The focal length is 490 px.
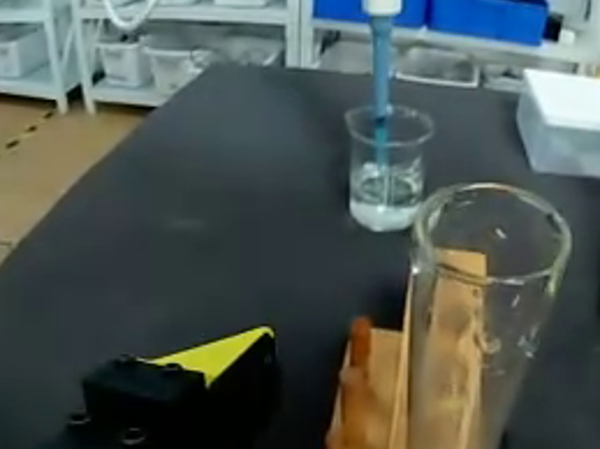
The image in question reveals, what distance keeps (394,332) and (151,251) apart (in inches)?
7.98

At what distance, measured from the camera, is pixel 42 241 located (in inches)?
15.22

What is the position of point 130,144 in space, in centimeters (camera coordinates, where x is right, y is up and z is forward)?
(-19.0, 8.0, 51.3)

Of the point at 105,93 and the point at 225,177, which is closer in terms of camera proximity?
the point at 225,177

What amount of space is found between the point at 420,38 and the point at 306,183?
137.8 cm

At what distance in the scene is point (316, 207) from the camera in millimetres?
416

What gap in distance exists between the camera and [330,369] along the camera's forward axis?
0.288 m

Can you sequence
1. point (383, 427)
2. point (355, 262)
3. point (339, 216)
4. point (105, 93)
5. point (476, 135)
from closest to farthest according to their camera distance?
point (383, 427) → point (355, 262) → point (339, 216) → point (476, 135) → point (105, 93)

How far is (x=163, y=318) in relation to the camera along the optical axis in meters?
0.325

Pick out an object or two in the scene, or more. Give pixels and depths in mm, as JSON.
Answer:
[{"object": "test tube", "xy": [478, 322], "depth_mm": 63}]

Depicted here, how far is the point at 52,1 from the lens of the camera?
2.081 metres

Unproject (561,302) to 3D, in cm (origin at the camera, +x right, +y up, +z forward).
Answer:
(18.0, -5.9, 30.6)

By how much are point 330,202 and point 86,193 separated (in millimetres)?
236

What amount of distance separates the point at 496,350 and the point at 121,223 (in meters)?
0.388

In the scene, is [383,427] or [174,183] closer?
[383,427]

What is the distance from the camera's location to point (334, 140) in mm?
505

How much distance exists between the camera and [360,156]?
1.158ft

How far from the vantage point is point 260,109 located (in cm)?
56.8
